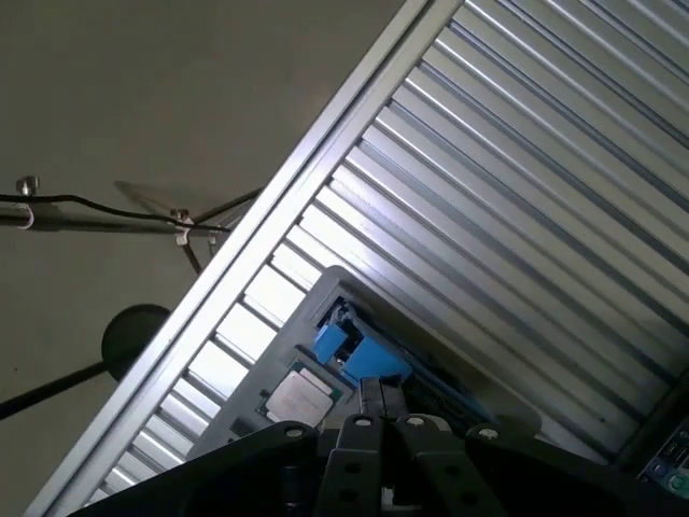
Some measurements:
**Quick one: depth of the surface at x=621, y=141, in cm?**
Roughly 33.7 cm.

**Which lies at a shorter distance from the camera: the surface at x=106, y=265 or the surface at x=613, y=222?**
It's the surface at x=613, y=222.

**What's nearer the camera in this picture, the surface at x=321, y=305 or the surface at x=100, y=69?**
The surface at x=321, y=305 is nearer the lens.

